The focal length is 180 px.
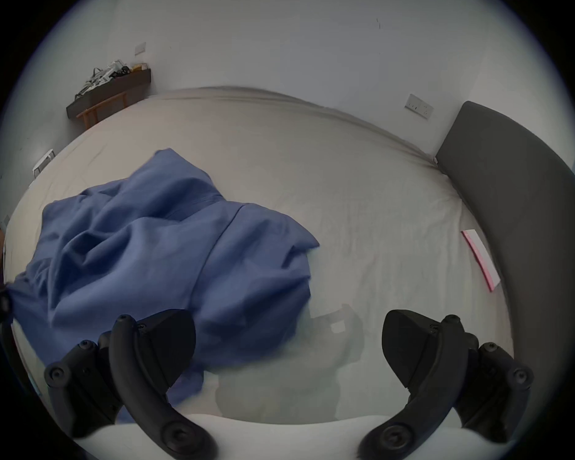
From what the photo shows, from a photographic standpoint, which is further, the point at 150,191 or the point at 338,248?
the point at 338,248

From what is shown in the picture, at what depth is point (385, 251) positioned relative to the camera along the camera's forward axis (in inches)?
9.34

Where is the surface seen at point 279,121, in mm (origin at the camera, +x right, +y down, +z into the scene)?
(-26, -357, 503)

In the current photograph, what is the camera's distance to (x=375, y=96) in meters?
0.712

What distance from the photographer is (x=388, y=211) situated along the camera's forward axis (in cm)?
30.2

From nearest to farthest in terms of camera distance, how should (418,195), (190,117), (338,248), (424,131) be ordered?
1. (338,248)
2. (418,195)
3. (190,117)
4. (424,131)

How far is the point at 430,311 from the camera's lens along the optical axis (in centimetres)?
18.2

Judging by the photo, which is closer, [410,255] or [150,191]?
[150,191]

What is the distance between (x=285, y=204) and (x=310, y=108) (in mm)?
742

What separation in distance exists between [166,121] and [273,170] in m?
0.478

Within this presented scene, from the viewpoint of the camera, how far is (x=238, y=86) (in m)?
0.846

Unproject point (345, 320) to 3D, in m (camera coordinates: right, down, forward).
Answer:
(0.062, 0.098, 0.166)

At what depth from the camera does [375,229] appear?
0.864 ft

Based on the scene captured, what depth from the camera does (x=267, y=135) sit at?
16.09 inches

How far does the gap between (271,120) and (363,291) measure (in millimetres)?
547

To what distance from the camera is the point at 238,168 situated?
295mm

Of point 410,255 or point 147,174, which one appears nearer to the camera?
point 147,174

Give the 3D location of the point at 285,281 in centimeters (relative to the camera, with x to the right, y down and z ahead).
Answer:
(-0.1, 3.9, 12.9)

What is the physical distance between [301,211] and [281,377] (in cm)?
21.2

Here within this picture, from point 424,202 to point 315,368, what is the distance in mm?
466

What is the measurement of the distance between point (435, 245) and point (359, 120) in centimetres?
82.8

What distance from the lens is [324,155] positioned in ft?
1.280

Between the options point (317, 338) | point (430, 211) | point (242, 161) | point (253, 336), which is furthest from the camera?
point (430, 211)
